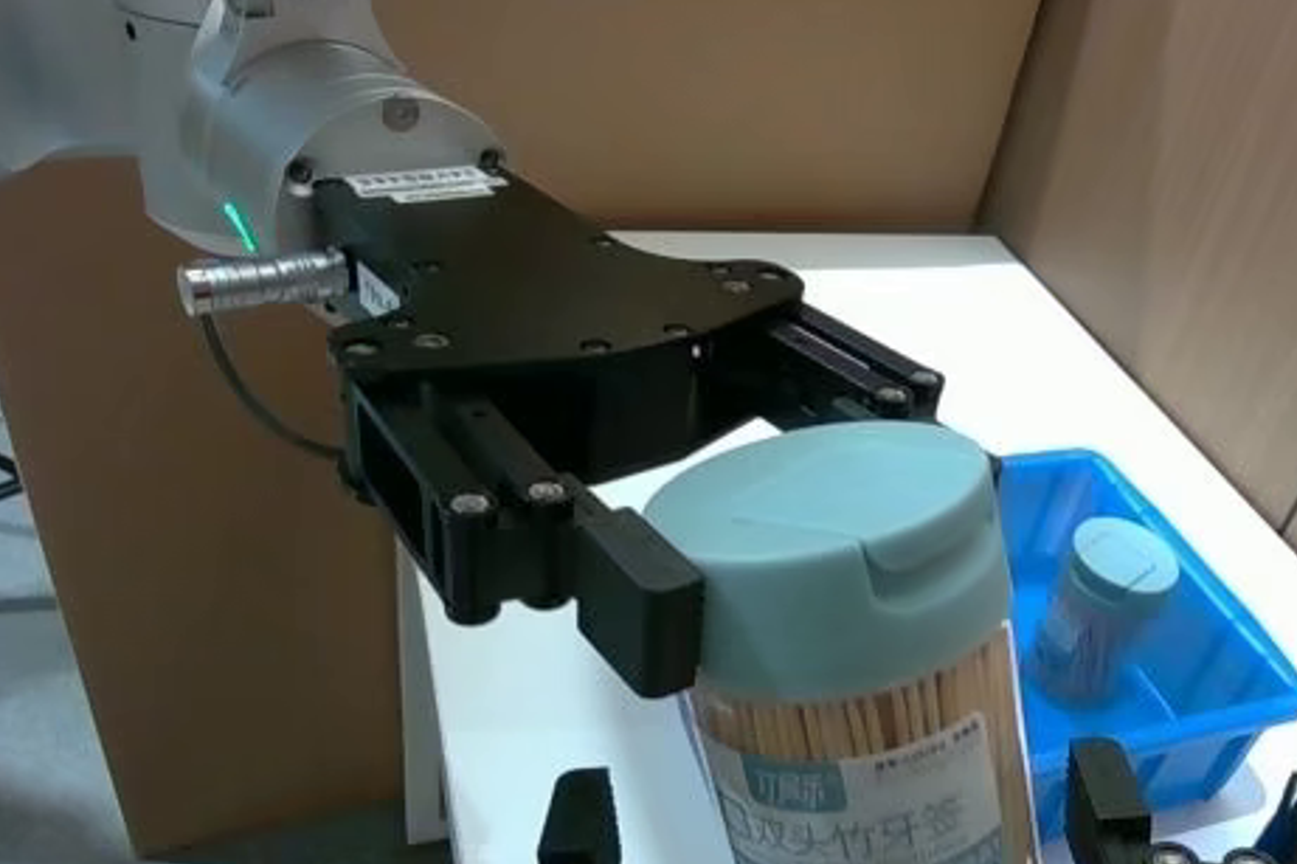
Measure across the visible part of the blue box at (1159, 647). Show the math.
True size ≈ 14.8 cm
Edge pixels: (1140, 497), (1179, 804)
Apparent size = √((1179 − 1140)² + (804 − 497)²) = 309 px
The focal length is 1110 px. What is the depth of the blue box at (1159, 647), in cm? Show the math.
Depth = focal length × true size / apparent size = 1110 × 14.8 / 309 = 53.2 cm
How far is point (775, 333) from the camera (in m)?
0.204
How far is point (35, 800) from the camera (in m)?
1.032
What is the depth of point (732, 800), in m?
0.153
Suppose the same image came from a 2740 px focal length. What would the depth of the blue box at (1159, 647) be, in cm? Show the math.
Depth = focal length × true size / apparent size = 2740 × 14.8 / 309 = 131.2 cm
